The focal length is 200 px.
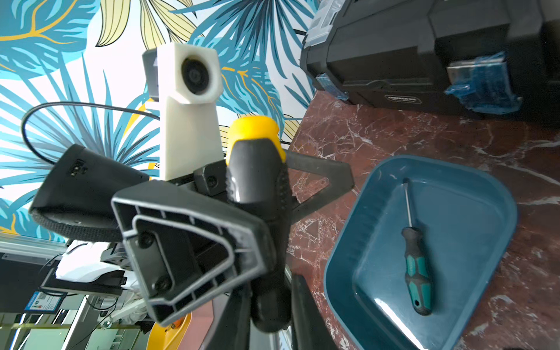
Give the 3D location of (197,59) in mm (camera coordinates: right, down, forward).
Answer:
(-50, -68, 127)

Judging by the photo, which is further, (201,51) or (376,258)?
(376,258)

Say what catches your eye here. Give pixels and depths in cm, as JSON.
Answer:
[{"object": "green-and-black screwdriver", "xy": [416, 272], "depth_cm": 25.7}]

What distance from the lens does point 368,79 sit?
32.4cm

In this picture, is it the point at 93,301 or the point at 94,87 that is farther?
the point at 93,301

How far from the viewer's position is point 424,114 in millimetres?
345

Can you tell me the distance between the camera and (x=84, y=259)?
0.929 feet

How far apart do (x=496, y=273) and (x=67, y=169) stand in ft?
1.383

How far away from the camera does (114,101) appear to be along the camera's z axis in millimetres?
521

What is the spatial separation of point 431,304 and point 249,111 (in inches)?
24.23

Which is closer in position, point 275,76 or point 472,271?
point 472,271

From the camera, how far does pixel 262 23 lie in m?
0.604

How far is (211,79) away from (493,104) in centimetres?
28.7

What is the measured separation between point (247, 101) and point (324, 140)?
28.9 centimetres

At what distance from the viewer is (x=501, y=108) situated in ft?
0.683

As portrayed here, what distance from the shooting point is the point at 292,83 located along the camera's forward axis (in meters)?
0.697

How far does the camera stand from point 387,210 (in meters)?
0.337

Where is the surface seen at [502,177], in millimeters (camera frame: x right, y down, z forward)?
(282, 6, 244)
